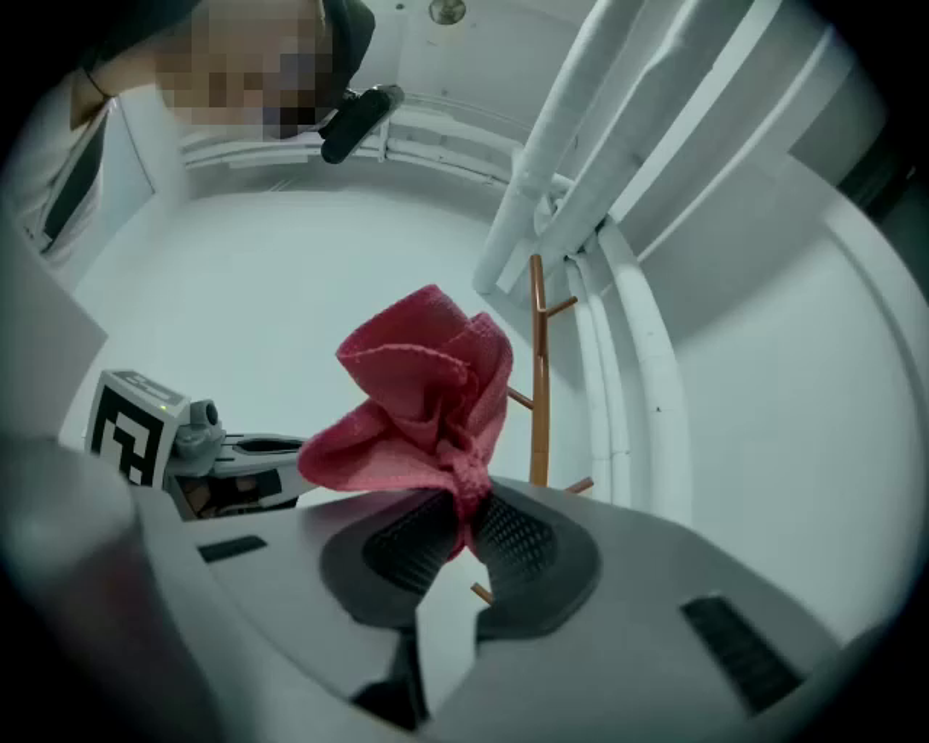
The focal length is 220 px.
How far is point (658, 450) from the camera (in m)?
0.330
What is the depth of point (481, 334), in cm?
10.4
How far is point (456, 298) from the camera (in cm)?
91.6
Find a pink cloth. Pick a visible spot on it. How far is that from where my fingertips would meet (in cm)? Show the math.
Where the fingertips would meet: pixel (453, 473), depth ≈ 10.7 cm
Pink cloth: pixel (433, 370), depth ≈ 9.6 cm
Forward = object depth − fingertip depth = 9.6 − 10.7 = -1.1 cm
Right of the fingertips ≈ -0.8 cm
Down from the fingertips ≈ -5.3 cm
Total distance = √(forward² + right² + down²) = √((-1.1)² + (-0.8)² + (-5.3)²) = 5.5 cm
